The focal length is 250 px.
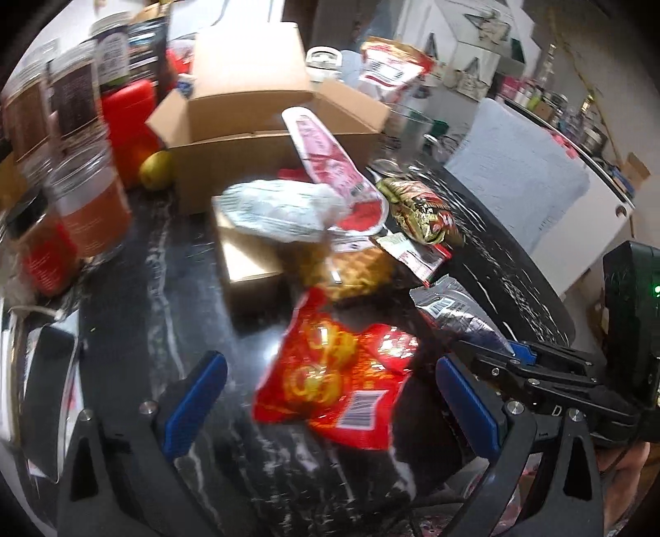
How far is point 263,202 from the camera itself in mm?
160

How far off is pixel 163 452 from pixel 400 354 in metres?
0.15

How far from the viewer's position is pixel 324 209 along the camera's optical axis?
0.17m

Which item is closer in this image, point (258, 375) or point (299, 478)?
point (299, 478)

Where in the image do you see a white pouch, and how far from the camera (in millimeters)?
[281,211], 156 millimeters

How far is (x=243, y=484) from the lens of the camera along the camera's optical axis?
0.381 feet

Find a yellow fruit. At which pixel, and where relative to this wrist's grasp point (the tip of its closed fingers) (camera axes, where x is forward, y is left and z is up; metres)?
[157,176], offset (0.115, 0.215, 0.165)

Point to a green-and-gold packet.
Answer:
[420,207]

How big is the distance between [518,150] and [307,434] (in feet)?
2.83

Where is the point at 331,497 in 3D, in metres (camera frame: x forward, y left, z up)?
(0.120, -0.002, -0.142)

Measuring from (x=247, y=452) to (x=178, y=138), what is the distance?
0.33 metres

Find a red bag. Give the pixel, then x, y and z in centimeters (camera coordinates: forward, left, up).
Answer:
(339, 376), at (14.7, -0.6, -6.0)

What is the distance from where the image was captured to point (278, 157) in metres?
0.24

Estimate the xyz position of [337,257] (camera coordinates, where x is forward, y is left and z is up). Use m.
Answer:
(0.208, -0.007, 0.018)

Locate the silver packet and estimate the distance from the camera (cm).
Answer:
[458,310], 15.0 cm

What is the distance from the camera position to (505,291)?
0.864 ft

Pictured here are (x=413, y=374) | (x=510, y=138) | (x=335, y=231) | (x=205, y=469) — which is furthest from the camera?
(x=510, y=138)

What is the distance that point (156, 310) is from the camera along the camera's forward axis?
0.18 meters

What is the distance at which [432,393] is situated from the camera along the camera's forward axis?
0.18 meters

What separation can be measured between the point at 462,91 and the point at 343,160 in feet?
8.52

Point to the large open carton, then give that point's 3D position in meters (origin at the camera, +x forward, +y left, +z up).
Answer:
[255,107], at (0.368, 0.132, 0.312)

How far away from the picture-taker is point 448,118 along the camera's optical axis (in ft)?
6.02
